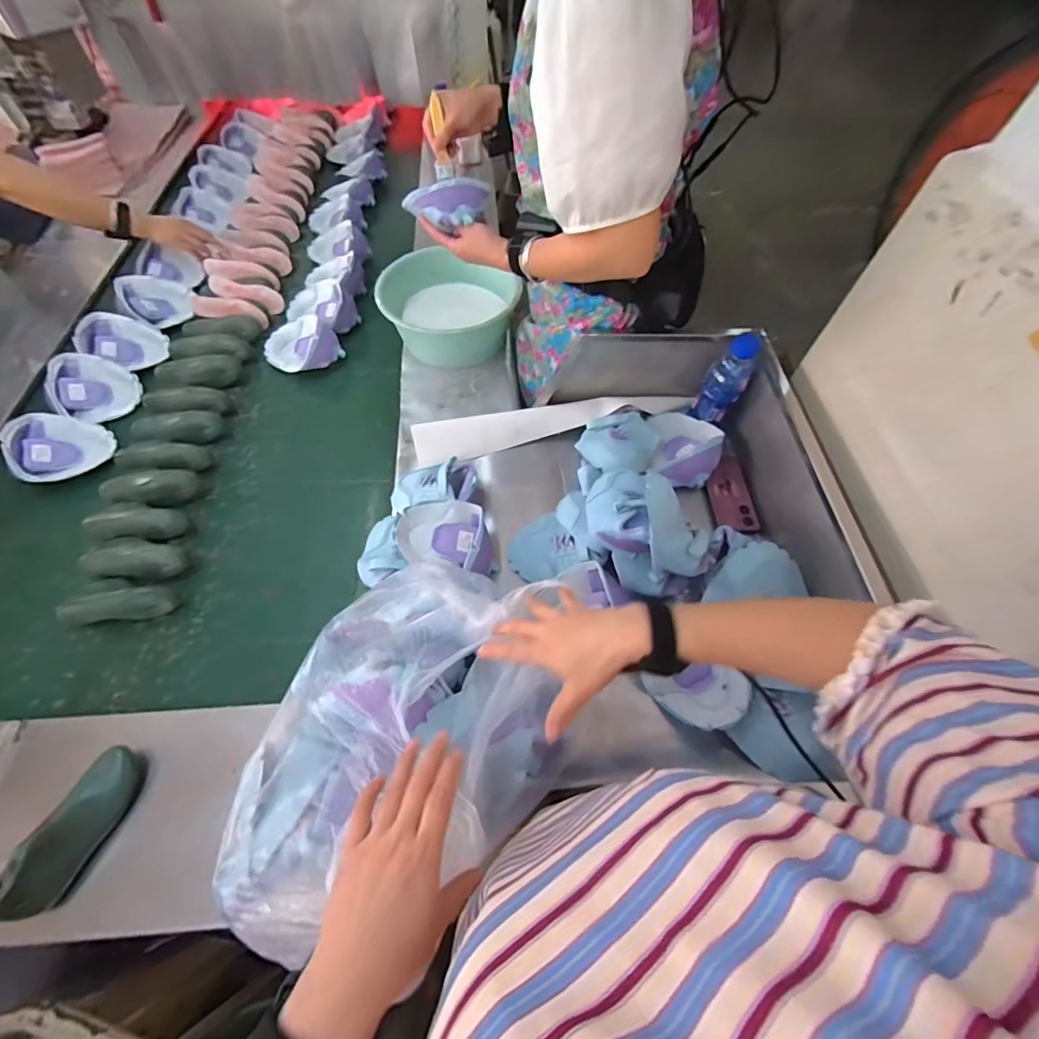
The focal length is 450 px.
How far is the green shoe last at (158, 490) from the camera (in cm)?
83.3
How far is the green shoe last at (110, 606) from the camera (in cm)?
71.1
